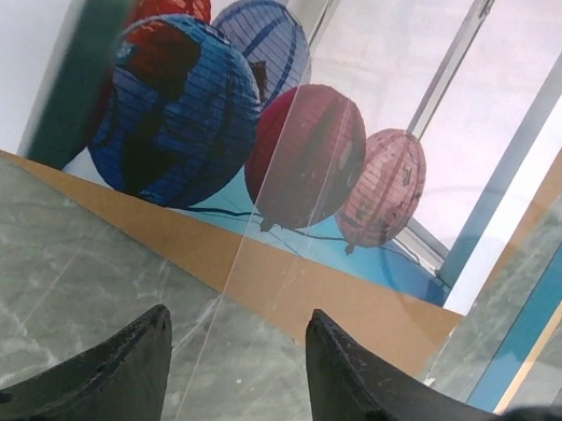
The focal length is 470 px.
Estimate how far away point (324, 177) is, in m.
0.212
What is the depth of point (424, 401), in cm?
7.8
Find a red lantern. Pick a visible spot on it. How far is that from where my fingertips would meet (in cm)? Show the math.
Where the fingertips would meet: at (237, 316), depth ≈ 14.9 cm
Red lantern: at (304, 164), depth ≈ 20.4 cm
Forward = object depth − fingertip depth = 20.4 − 14.9 = 5.5 cm
Right of the fingertips ≈ 2.7 cm
Down from the fingertips ≈ -6.0 cm
Total distance = √(forward² + right² + down²) = √(5.5² + 2.7² + (-6.0)²) = 8.6 cm
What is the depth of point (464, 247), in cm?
27.6
